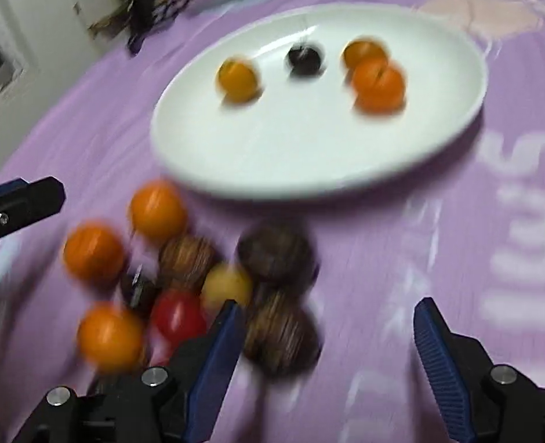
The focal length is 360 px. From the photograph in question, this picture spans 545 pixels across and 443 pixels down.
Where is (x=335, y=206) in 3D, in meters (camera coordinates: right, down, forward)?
(0.036, -0.009, 0.202)

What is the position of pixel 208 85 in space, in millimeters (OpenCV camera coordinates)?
(-62, -124, 310)

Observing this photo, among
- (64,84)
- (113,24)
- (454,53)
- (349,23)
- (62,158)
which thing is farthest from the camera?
(113,24)

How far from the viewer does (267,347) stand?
0.143 metres

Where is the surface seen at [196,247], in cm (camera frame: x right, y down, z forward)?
(-4.1, 1.4, 19.0)

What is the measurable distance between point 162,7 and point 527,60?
57.7cm

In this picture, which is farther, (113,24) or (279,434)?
(113,24)

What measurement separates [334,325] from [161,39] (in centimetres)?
55.7

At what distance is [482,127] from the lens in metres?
0.205

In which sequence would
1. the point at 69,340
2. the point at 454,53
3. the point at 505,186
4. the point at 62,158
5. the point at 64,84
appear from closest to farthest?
the point at 505,186 → the point at 69,340 → the point at 454,53 → the point at 62,158 → the point at 64,84

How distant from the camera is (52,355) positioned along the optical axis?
7.64 inches

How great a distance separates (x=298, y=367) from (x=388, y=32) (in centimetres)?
29.7

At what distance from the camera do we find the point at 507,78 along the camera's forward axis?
0.751ft

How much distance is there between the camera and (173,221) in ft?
0.666

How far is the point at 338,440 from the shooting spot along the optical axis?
5.00 inches

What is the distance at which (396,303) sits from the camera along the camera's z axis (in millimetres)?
156

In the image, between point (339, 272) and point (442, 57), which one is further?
point (442, 57)

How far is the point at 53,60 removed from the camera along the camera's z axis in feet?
3.737

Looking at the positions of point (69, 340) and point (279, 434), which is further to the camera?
point (69, 340)

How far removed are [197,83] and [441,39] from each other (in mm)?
218

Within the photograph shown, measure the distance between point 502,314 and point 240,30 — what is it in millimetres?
337

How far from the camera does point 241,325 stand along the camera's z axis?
121 millimetres

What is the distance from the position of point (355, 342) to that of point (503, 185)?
0.408ft
